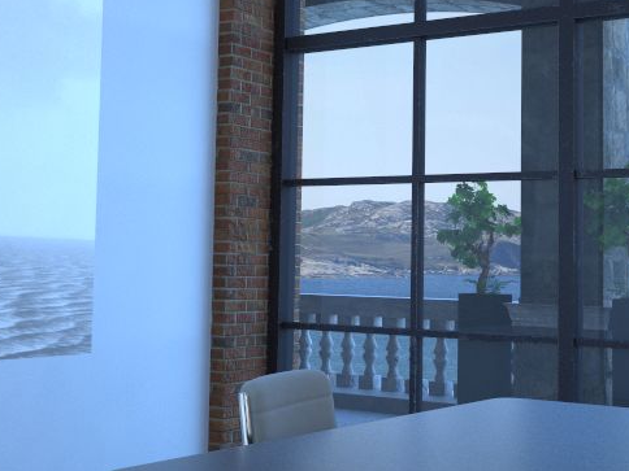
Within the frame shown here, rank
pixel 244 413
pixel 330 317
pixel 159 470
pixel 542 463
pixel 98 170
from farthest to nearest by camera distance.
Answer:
pixel 330 317
pixel 98 170
pixel 244 413
pixel 542 463
pixel 159 470

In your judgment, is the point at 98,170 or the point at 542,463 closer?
the point at 542,463

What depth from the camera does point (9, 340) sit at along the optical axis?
5.25 metres

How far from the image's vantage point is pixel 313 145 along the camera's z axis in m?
6.71

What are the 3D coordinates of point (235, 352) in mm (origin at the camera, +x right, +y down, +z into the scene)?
(-443, 654, 6491)

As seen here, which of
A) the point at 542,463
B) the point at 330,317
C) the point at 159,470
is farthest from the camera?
the point at 330,317

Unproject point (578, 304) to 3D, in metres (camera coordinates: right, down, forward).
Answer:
(1.31, 0.34, 5.80)

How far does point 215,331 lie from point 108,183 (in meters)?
1.15

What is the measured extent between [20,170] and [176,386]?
1576 mm

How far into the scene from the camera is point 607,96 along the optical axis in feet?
18.9

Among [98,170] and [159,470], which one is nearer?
[159,470]

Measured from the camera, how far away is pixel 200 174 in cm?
639

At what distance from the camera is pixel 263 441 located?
277 centimetres

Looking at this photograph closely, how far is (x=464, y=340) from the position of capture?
20.1ft

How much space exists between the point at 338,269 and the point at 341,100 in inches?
38.2

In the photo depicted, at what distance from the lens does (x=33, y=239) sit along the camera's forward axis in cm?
536

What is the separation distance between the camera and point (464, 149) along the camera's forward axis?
20.3 feet

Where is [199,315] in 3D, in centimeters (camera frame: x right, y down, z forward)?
(-64, 44, 638)

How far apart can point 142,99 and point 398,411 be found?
2.19 metres

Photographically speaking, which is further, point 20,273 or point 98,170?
point 98,170

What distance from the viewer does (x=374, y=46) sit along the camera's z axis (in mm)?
6501

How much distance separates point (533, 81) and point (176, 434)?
266cm

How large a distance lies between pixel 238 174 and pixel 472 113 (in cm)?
135
